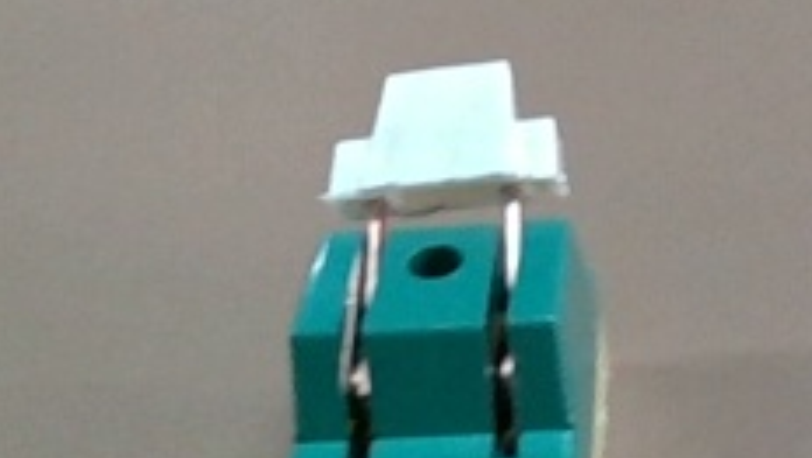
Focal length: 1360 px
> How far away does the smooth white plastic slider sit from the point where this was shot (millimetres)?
approximately 221 millimeters
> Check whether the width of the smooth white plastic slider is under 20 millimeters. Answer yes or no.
no
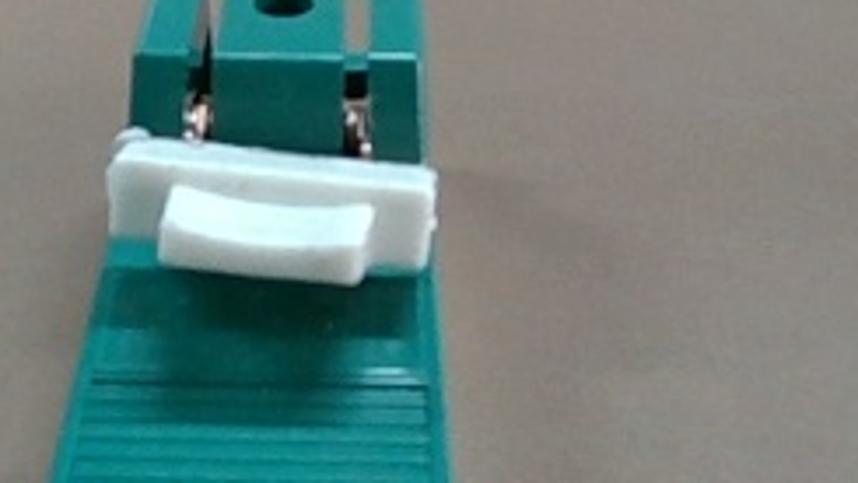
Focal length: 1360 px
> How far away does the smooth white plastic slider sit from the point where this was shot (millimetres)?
approximately 154 millimeters
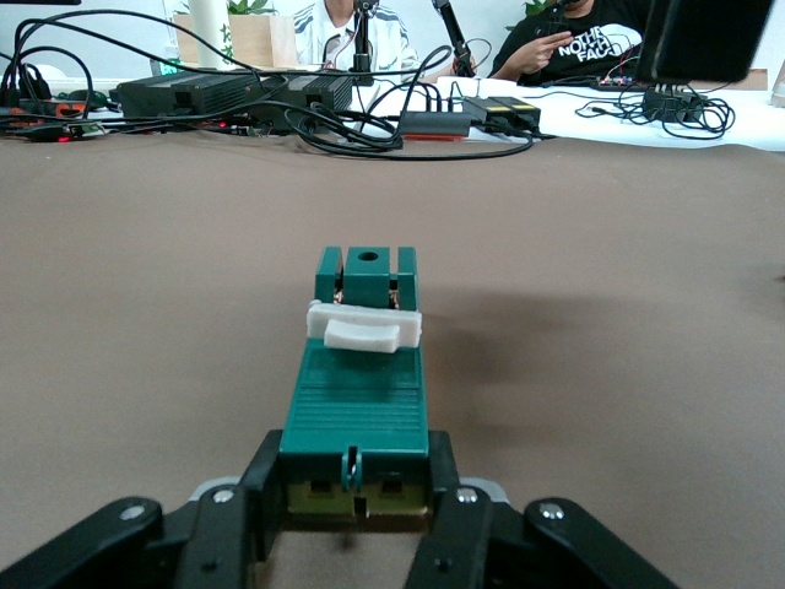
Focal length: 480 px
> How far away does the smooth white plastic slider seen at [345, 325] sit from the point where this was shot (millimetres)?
approximately 154 millimeters
